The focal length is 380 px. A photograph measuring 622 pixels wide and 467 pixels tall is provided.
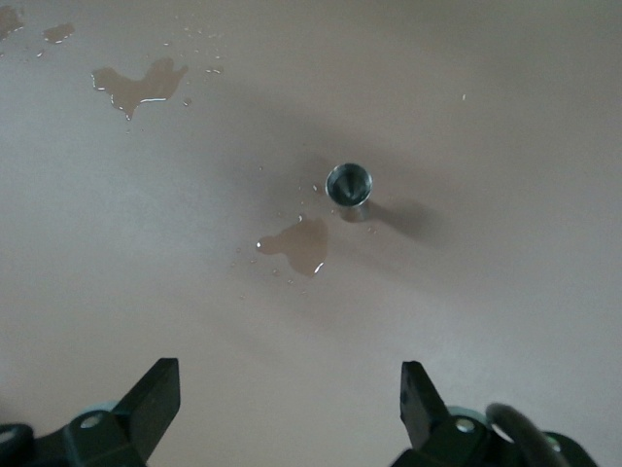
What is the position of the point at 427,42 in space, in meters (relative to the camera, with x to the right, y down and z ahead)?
(0.158, -0.272, 0.522)

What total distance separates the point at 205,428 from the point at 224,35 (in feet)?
1.865

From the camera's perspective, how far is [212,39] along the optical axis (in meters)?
0.572

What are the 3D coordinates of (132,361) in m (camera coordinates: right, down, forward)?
(-0.257, 0.175, 0.529)

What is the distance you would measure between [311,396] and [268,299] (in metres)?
0.138

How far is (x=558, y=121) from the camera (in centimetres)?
48.4

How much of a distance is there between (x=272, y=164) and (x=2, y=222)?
44.3cm

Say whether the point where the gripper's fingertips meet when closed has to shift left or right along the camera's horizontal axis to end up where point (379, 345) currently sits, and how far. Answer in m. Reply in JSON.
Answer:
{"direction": "right", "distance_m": 0.094}

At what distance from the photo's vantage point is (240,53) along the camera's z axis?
1.846ft

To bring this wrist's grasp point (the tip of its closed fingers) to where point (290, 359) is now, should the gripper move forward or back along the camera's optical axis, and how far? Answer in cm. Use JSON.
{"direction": "forward", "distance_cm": 33.4}

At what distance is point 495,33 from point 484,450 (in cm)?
56.7

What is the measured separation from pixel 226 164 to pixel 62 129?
0.936ft

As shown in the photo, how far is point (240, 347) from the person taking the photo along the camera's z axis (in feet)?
1.672

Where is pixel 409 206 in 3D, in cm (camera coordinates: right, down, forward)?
(12.7, -4.1, 49.9)

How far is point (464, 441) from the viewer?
98 mm

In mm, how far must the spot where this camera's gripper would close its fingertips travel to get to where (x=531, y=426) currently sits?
94

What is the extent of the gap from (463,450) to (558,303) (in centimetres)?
45.1

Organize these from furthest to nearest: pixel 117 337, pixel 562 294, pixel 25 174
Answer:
pixel 25 174
pixel 117 337
pixel 562 294

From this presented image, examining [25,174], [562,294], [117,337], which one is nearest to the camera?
[562,294]

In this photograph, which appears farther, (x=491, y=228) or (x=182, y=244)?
(x=182, y=244)

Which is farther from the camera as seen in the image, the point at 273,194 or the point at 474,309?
the point at 273,194

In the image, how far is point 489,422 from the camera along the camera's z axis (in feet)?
0.370

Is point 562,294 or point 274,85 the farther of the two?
point 274,85

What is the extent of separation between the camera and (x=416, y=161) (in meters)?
0.505

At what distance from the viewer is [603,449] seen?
0.435 m

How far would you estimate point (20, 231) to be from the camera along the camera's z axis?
0.581m

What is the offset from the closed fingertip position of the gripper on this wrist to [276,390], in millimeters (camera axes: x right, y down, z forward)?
(-39, 140, 332)
